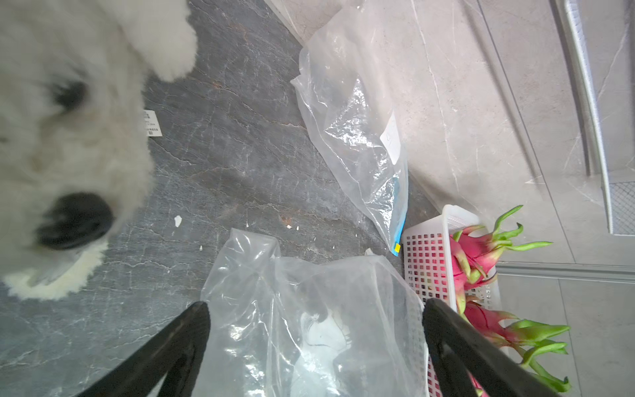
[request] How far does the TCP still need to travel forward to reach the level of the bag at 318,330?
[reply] 12.2cm
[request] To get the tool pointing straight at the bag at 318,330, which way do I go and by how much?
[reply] 0.2cm right, 20.1cm down
